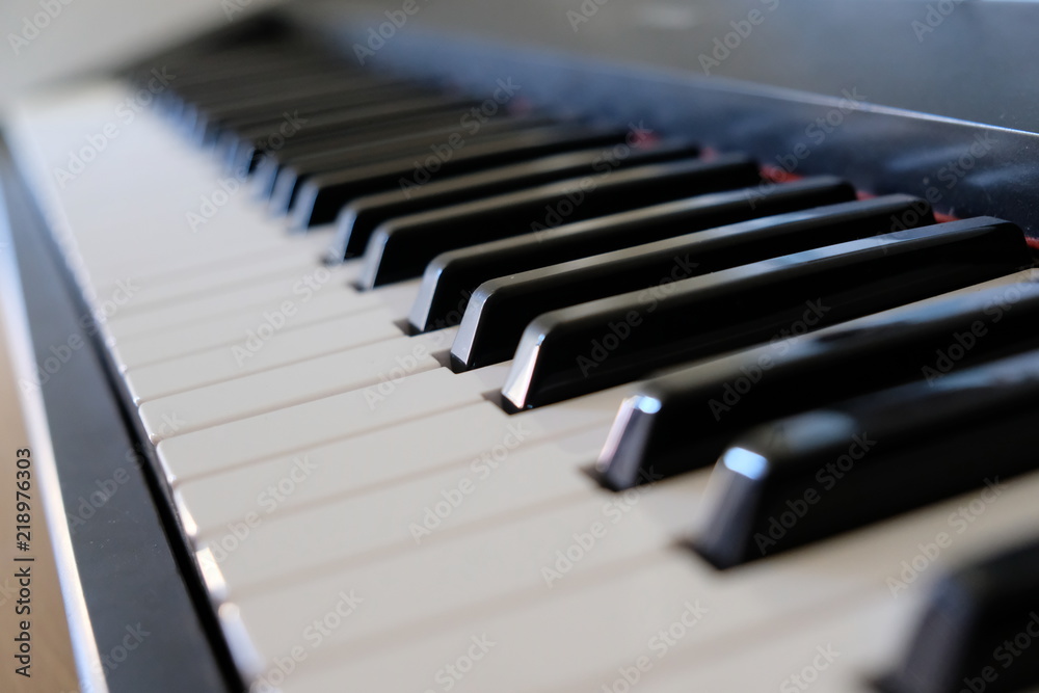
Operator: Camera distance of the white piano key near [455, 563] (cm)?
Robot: 14.1 cm
